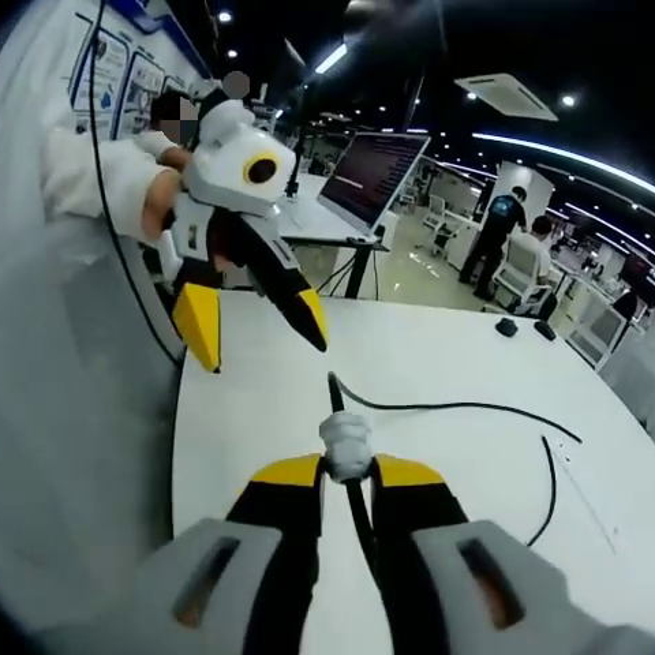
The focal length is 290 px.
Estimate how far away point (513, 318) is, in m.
0.888
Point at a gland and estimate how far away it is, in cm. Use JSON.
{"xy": [345, 440], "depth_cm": 11.7}
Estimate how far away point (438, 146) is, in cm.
482.2
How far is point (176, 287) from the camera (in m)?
0.159
